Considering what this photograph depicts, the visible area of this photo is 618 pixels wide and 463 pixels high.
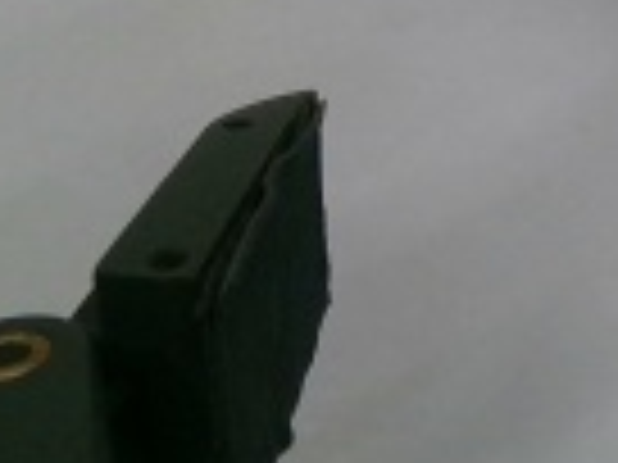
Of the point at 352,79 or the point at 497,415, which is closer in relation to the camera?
the point at 497,415

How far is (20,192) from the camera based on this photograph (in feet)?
0.56

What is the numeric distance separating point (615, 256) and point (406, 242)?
0.112 feet

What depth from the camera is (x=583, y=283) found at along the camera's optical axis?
156 millimetres

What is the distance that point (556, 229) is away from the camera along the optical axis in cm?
15.9

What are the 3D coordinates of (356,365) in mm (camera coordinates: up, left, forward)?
(-20, -8, 156)

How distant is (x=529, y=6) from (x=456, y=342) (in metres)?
0.06

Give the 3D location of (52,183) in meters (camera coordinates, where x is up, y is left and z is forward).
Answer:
(0.008, 0.040, 0.171)

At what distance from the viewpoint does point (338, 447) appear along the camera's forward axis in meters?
0.15

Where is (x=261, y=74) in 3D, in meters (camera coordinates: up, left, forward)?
(0.027, 0.008, 0.174)

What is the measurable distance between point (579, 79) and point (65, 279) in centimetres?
9.0

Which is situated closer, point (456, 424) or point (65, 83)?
point (456, 424)

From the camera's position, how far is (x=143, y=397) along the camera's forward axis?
0.07 metres

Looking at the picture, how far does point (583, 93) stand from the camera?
6.55 inches

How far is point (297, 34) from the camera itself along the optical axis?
0.18 m

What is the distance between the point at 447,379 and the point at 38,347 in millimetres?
90

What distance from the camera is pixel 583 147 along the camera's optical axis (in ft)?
0.54

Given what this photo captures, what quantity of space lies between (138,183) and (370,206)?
0.124 feet

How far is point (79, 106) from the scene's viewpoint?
0.18 meters
